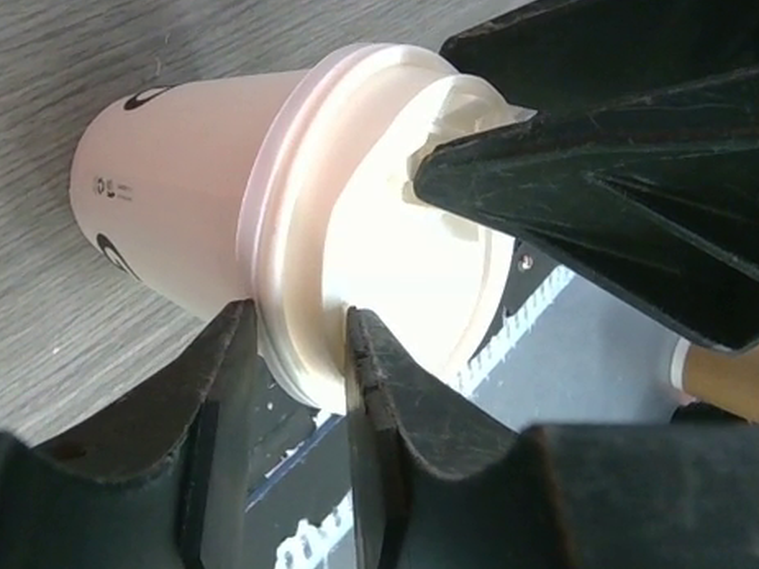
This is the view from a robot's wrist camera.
Sideways, where's the cup at (243, 195) compared to the fingertips? Tell me briefly.
Answer: 0.011 m left or so.
Going 0.03 m along the direction the fingers point: short of the cup at (243, 195) still? Yes or no?
Answer: no
